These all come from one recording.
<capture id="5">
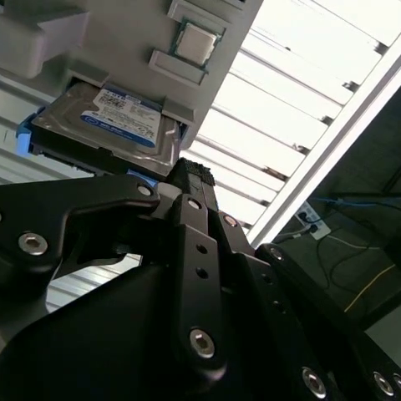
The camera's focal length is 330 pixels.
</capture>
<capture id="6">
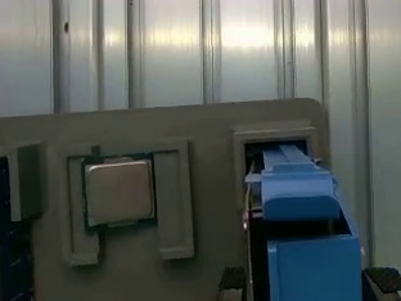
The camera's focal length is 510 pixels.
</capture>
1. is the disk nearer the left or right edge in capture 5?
left
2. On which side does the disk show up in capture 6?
right
